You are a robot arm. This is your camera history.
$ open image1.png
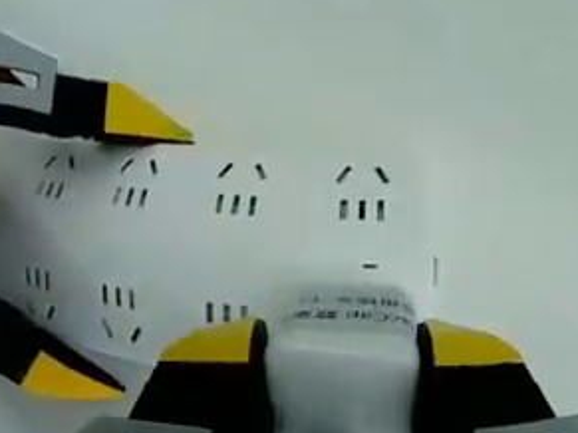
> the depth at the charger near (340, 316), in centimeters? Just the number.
10.5
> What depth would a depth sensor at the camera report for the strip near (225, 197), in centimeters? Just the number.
16.0
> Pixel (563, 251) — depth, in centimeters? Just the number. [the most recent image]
15.5
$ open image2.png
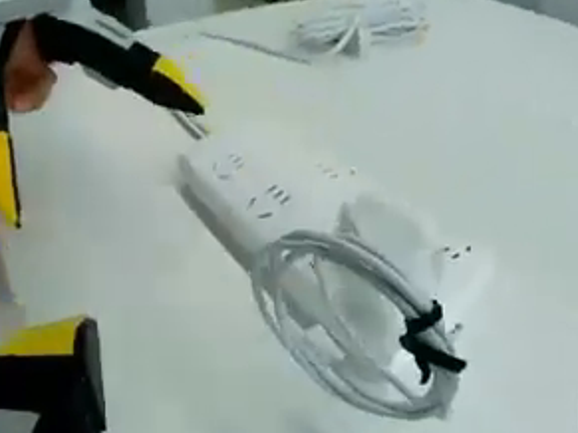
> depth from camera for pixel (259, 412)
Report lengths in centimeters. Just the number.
17.2
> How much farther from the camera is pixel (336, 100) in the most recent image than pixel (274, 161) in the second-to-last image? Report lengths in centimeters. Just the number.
23.9
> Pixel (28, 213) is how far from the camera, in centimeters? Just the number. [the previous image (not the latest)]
17.6
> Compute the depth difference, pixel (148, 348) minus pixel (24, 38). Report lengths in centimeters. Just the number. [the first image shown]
-7.2
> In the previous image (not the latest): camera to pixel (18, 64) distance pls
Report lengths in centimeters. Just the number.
12.5
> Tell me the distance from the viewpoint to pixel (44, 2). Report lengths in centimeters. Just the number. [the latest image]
20.2
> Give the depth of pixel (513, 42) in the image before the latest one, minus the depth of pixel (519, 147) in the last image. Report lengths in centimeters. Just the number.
-15.7
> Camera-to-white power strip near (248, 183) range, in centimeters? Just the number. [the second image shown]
25.8
